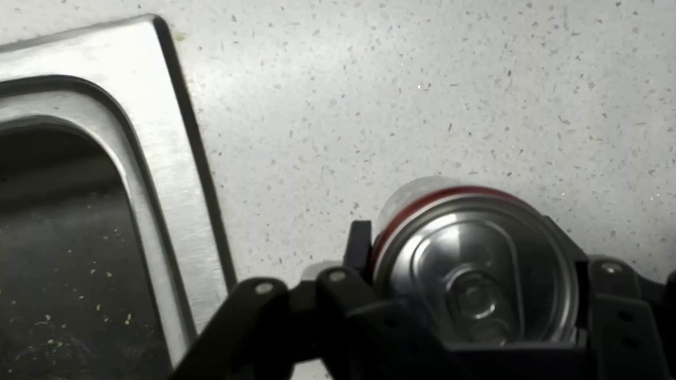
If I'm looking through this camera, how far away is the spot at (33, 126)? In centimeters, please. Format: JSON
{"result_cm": 26.5}
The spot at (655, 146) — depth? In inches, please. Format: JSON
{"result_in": 8.9}
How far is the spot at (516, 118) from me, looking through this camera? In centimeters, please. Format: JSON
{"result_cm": 23.5}
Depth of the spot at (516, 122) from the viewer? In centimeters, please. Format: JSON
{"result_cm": 23.5}
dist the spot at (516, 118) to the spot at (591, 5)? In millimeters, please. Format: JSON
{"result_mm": 67}
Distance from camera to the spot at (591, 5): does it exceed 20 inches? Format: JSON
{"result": false}
